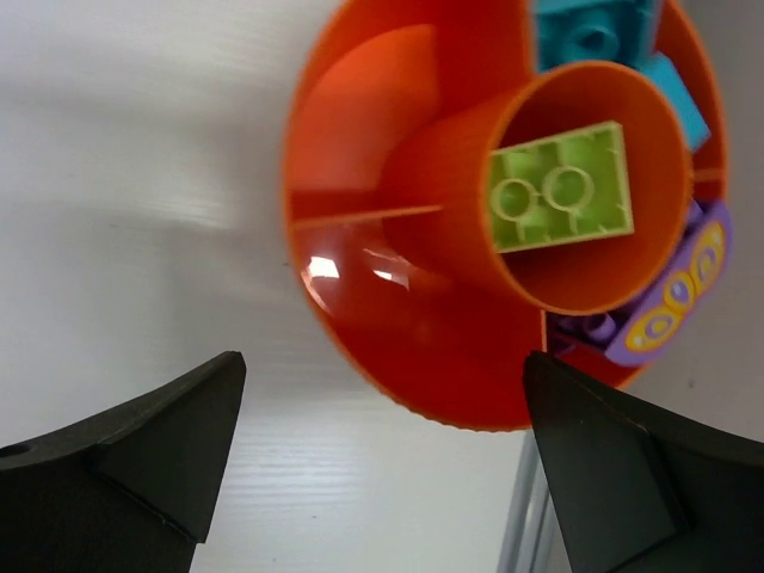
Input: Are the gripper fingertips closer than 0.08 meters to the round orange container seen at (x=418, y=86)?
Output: no
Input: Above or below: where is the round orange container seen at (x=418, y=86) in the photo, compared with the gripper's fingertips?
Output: above
